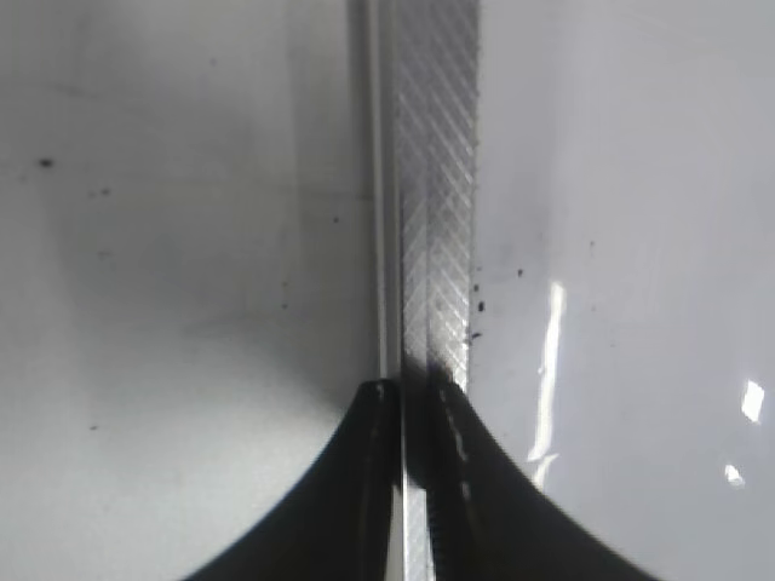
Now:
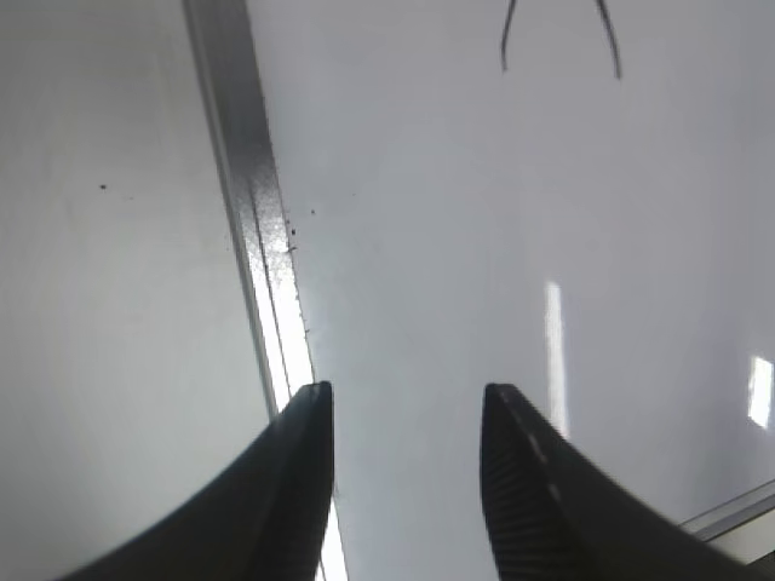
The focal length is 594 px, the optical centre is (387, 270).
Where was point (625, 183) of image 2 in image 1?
out of view
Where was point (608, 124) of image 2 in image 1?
out of view
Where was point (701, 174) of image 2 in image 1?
out of view
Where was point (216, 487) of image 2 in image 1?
on the gripper
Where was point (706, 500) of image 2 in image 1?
out of view
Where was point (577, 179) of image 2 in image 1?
out of view
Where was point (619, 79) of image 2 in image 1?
out of view
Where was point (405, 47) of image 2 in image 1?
out of view
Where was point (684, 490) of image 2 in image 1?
out of view
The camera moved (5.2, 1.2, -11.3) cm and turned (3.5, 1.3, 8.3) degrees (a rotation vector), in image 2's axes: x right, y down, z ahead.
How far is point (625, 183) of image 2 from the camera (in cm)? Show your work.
In image 1: out of view, so can't triangulate
Estimated depth ≈ 29.2 cm
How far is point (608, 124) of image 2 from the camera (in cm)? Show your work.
In image 1: out of view, so can't triangulate
Estimated depth ≈ 28.1 cm
